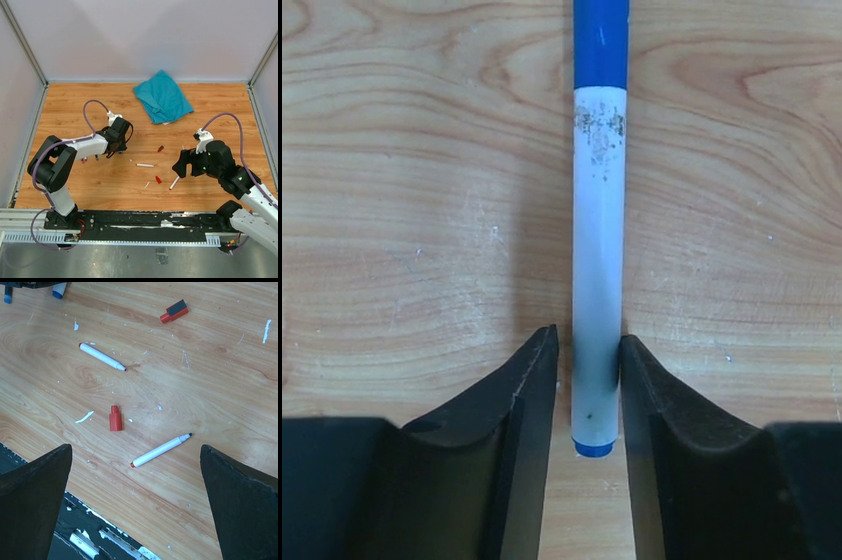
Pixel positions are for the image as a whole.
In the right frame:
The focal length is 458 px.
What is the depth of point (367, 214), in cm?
13.9
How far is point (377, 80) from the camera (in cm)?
13.0
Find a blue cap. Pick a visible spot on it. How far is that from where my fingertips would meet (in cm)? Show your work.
Where the fingertips would meet: pixel (586, 340), depth ≈ 14.9 cm
Blue cap: pixel (600, 45), depth ≈ 12.0 cm
Ahead = object depth − fingertip depth = 12.0 − 14.9 = -2.9 cm
Right of the fingertips ≈ 0.4 cm
Down from the fingertips ≈ -8.2 cm
Distance = √(ahead² + right² + down²) = √((-2.9)² + 0.4² + (-8.2)²) = 8.7 cm
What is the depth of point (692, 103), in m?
0.137
